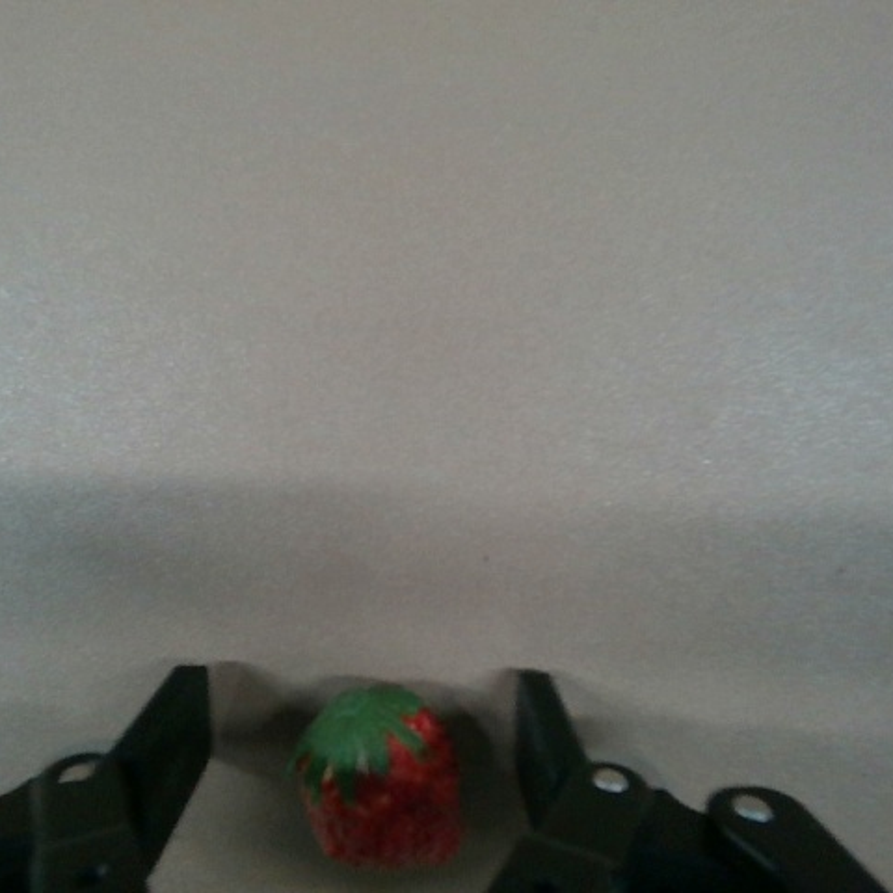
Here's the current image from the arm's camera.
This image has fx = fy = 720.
State the lateral offset of the red strawberry with respect to the gripper tips.
=> Right: 0.5cm.
